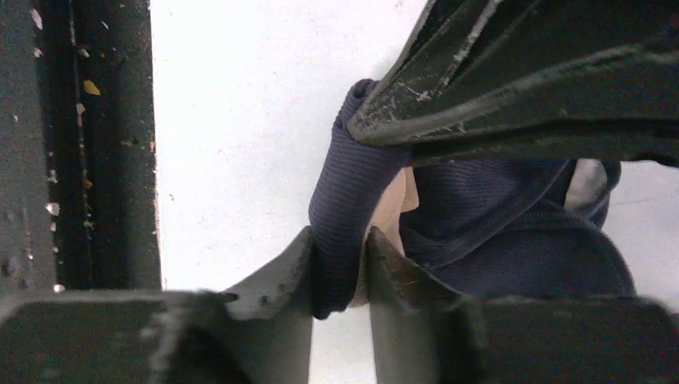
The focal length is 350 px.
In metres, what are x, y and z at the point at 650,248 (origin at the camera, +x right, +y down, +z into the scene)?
(0.202, 0.036, 0.223)

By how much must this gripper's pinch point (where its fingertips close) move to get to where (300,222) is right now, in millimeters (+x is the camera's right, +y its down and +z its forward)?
(-19, -4, 8)

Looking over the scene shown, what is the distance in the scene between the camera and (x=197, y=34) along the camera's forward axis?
133mm

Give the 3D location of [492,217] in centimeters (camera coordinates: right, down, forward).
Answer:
(7.1, 1.1, 16.2)

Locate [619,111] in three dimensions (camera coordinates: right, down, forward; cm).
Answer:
(5.5, -1.6, 6.7)

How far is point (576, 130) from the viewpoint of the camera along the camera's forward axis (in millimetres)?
79

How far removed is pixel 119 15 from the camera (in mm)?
139

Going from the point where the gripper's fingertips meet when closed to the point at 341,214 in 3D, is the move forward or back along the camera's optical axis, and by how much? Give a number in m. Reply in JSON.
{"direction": "back", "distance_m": 0.029}

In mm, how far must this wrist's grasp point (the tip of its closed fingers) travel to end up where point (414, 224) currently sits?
36

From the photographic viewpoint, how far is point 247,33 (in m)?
0.138

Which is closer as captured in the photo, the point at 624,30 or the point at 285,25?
the point at 624,30

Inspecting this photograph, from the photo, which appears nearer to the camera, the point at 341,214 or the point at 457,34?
the point at 457,34

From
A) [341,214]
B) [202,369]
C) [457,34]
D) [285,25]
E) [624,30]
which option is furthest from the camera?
[285,25]

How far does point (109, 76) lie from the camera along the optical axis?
14.2 cm

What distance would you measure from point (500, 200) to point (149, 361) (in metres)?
0.163

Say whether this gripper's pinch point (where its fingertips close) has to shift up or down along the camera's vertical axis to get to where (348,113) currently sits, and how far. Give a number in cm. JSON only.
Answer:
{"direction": "up", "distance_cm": 4.6}

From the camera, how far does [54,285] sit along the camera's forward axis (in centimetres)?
13.3

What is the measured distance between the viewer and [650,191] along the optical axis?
214mm

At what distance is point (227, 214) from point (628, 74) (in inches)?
5.38

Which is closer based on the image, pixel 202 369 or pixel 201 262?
pixel 202 369

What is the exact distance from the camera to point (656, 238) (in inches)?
8.78

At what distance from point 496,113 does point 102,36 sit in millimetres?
153

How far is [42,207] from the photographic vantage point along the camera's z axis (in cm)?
12.7

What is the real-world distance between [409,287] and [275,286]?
3.2 centimetres

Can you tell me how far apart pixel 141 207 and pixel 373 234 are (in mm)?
105

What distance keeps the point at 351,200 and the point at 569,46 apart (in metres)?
0.073

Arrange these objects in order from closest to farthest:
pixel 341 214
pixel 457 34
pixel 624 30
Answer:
pixel 624 30 < pixel 457 34 < pixel 341 214
